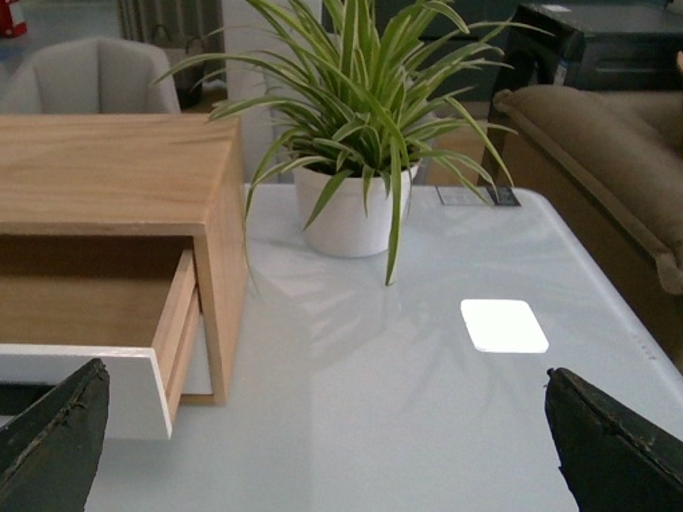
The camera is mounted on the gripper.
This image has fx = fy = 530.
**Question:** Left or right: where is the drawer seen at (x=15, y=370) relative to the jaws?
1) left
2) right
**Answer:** 1) left

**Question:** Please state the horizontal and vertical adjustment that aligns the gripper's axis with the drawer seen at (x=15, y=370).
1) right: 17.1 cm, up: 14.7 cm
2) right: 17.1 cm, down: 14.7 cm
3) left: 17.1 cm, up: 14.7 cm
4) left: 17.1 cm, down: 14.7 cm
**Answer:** 4) left: 17.1 cm, down: 14.7 cm

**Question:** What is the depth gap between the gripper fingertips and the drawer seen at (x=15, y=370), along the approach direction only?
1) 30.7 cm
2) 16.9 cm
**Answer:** 2) 16.9 cm

